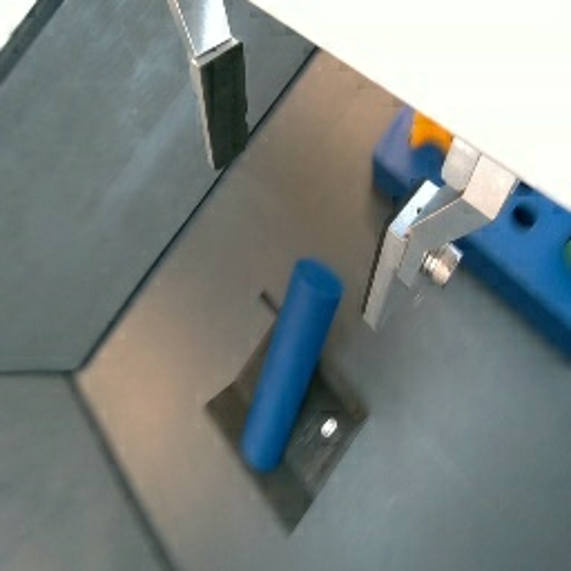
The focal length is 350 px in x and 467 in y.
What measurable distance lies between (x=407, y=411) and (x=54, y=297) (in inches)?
15.68

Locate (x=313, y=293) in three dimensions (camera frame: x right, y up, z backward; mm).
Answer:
(24, -4, -249)

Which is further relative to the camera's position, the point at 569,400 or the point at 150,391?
the point at 150,391

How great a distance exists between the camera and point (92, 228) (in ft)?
1.308

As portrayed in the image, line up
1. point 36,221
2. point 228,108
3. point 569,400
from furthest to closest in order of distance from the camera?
point 36,221 > point 569,400 > point 228,108

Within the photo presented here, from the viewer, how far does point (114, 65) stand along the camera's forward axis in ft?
1.222

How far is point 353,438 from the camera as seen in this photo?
0.335m

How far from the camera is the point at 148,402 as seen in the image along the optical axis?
39.8cm

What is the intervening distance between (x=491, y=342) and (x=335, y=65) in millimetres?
295

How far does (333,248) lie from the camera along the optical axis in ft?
1.254

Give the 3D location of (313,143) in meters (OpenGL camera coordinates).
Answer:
(0.041, 0.126, -0.413)

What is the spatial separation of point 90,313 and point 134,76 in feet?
0.697

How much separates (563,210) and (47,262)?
0.512 m

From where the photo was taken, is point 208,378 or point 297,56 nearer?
point 208,378

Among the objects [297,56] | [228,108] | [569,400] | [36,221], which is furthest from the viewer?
[297,56]

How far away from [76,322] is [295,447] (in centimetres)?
28.2

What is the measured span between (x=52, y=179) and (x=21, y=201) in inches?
1.46

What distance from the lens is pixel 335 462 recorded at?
1.092 feet

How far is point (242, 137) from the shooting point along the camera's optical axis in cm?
16.3

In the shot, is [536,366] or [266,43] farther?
[266,43]

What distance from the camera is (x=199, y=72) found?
138 millimetres

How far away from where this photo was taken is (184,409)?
386 mm

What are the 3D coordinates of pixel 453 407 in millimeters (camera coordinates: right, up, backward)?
(163, -85, -323)
